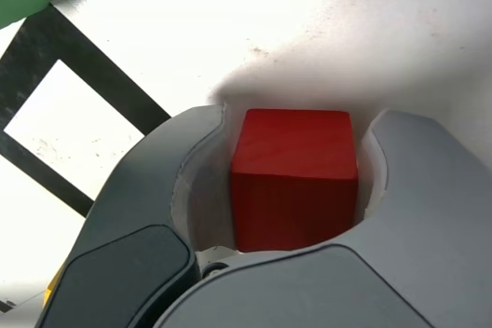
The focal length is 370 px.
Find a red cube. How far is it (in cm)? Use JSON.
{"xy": [293, 171], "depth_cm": 11.0}
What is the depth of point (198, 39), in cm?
13.4
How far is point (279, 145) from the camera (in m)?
0.121
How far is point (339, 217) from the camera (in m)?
0.113
